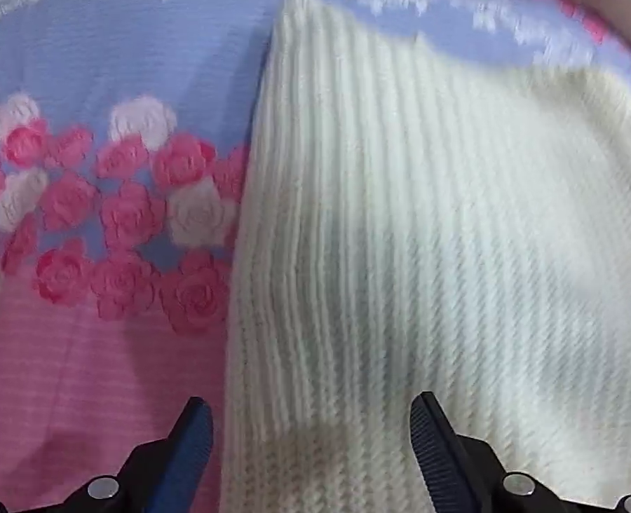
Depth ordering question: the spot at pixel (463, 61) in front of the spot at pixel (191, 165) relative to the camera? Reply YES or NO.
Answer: NO
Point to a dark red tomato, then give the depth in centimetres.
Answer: The camera can't see the dark red tomato from here.
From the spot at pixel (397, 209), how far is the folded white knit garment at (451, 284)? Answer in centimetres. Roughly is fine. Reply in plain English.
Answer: ~3 centimeters
